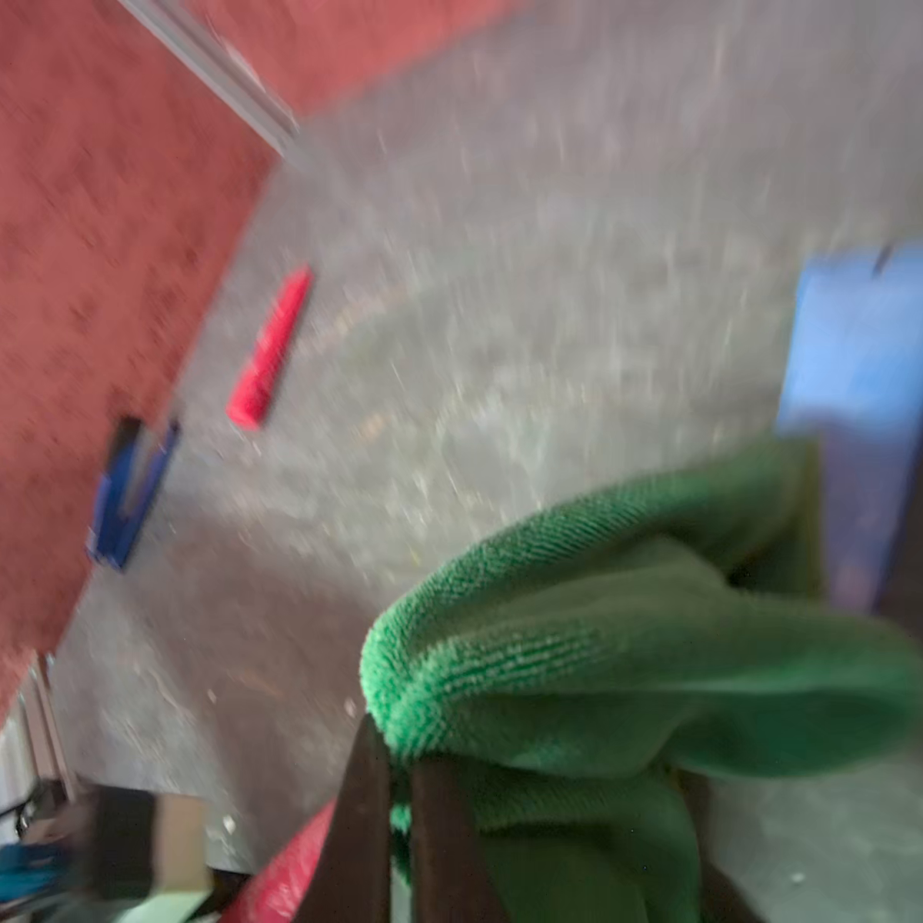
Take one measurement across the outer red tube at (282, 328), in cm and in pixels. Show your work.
Actual size ≈ 15.6 cm
Edge pixels: (238, 426), (309, 269)
Size in pixels = √((309 - 238)² + (426 - 269)²) = 172 px
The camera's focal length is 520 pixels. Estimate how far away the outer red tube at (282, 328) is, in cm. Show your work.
Depth = focal length × actual size / size in pixels = 520 × 15.6 / 172 = 47.2 cm
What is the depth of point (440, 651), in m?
0.09
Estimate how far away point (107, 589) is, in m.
0.57
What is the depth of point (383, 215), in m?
0.44
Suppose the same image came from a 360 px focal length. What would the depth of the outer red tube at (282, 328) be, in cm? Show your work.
Depth = focal length × actual size / size in pixels = 360 × 15.6 / 172 = 32.7 cm
